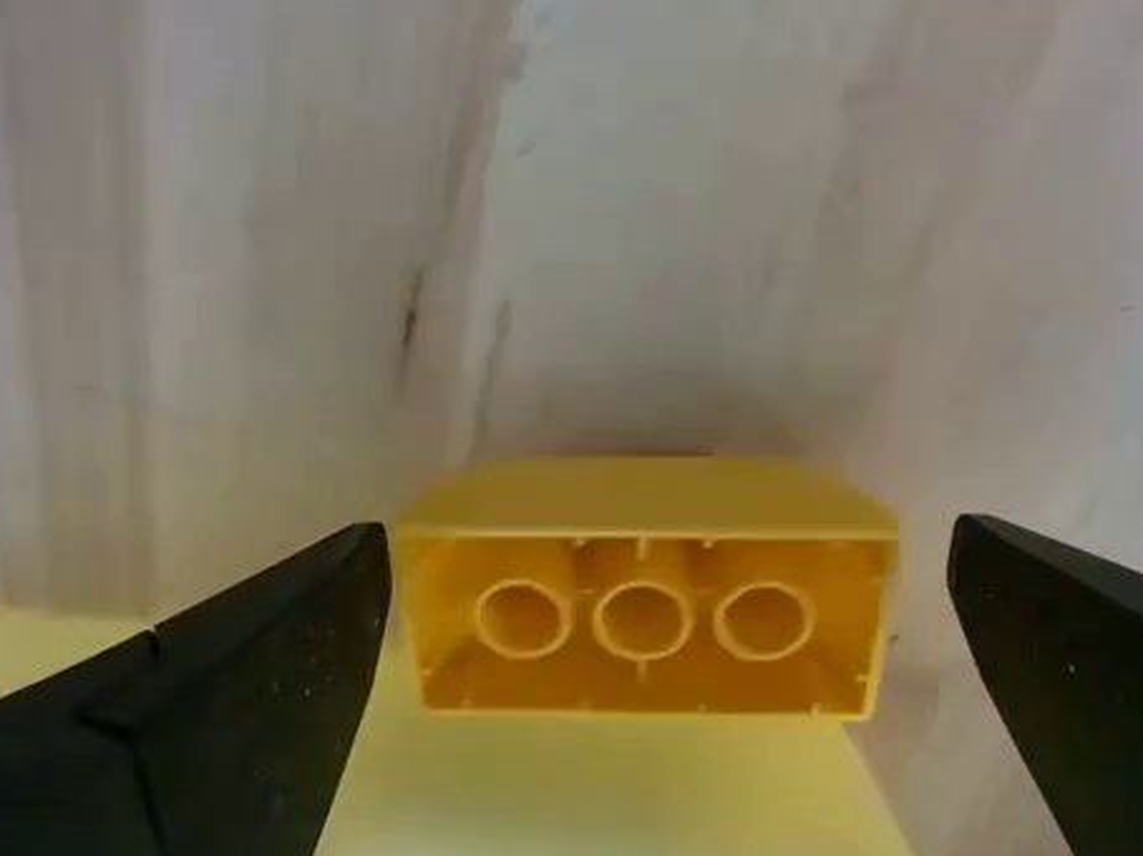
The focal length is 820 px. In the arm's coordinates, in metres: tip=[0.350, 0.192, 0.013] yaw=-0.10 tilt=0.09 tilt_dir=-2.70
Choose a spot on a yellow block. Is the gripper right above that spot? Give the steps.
Yellow block: pixel (643, 590)
Where the gripper would land: (693, 569)
Offset right in the image ≈ -0.007 m
Offset up in the image ≈ -0.002 m
Image right, in the arm's axes = (cos(yaw), sin(yaw)) = (cos(-0.10), sin(-0.10)) = (0.995, -0.100)
Image up, in the arm's axes = (-sin(yaw), cos(yaw)) = (0.100, 0.995)
Move = offset right × image right + offset up × image up = -0.007 × (0.995, -0.100) + (-0.002) × (0.100, 0.995) = (-0.007, -0.001) m
Goal = tip + move = (0.350, 0.192) + (-0.007, -0.001) = (0.343, 0.191) m
Length of the move = √((-0.007)² + (-0.001)²) = 0.007 m
Lined up (within 0.02 m)? 0.007 < 0.02, so yes
